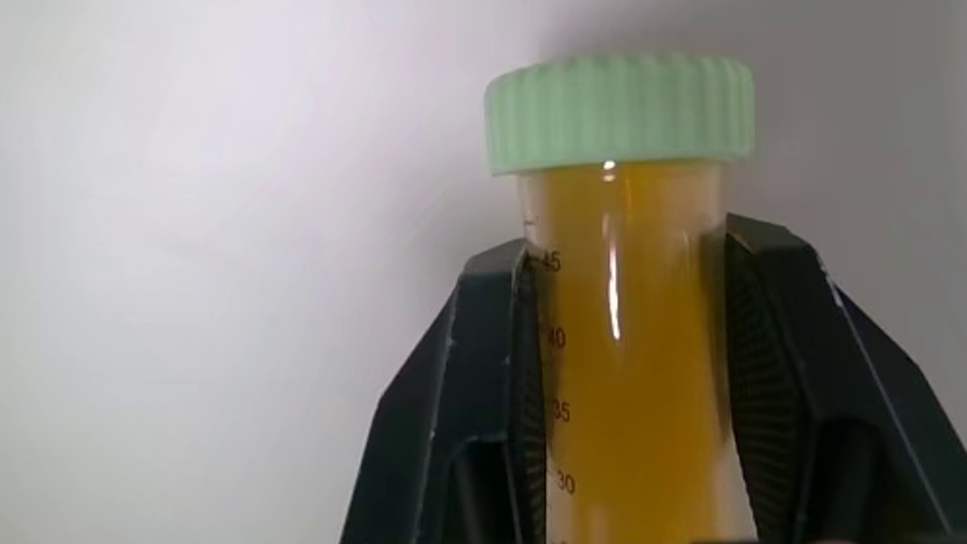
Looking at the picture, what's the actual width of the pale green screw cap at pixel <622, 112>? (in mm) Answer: approx. 12 millimetres
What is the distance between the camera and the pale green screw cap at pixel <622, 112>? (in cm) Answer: approx. 8.2 centimetres
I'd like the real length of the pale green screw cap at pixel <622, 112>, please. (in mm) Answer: approx. 33 millimetres
